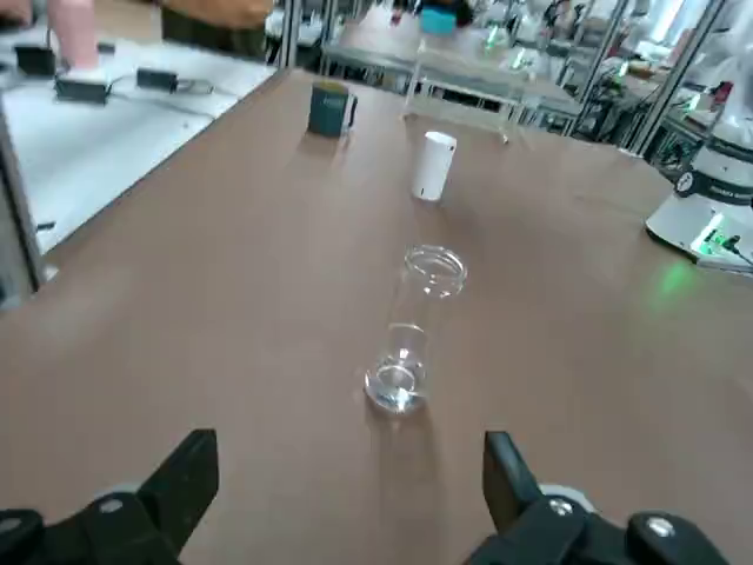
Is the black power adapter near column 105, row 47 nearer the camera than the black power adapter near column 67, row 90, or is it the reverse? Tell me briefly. It looks like the black power adapter near column 67, row 90 is nearer.
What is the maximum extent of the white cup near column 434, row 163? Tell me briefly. It's about 11.9 centimeters long.
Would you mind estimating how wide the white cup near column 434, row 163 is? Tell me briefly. That'd be about 5.5 centimeters.
